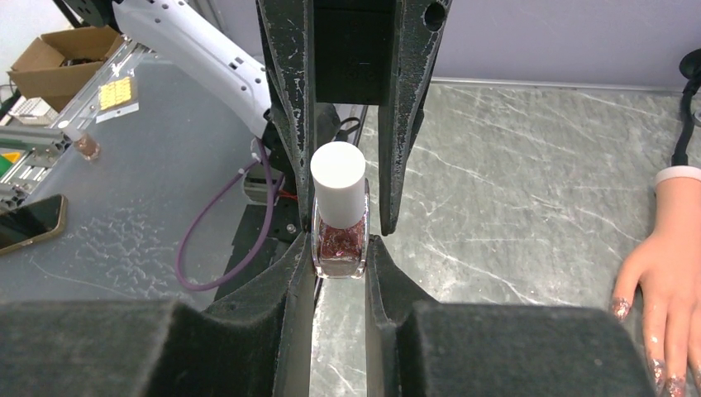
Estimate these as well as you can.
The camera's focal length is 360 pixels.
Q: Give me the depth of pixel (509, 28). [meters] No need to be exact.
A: About 0.57 m
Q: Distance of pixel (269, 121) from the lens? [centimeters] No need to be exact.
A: About 39 cm
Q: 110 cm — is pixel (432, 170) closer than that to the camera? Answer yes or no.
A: Yes
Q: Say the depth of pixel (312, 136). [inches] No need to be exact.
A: About 5 in
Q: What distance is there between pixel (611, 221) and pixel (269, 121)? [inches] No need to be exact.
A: About 17 in
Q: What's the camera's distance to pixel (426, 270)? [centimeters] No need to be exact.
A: About 44 cm
